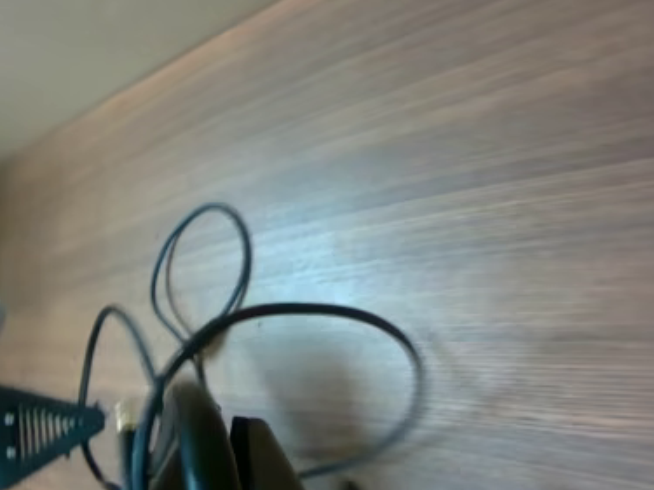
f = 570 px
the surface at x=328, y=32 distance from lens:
20 inches
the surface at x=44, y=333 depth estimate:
28 inches
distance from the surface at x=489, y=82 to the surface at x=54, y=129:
26 inches
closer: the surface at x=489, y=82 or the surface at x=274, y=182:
The surface at x=489, y=82
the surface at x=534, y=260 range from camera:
15 inches
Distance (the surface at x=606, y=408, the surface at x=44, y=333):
26 inches
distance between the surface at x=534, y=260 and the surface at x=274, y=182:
9 inches
